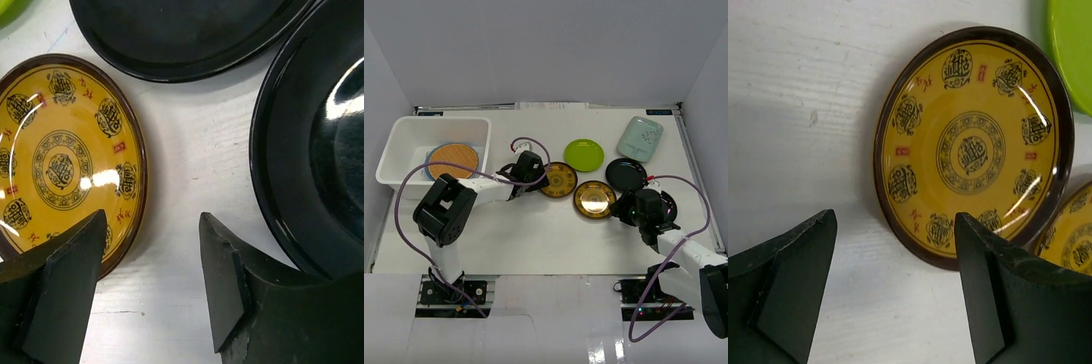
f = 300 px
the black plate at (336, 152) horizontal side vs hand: Right.
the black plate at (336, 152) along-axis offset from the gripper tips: 1.0 centimetres.
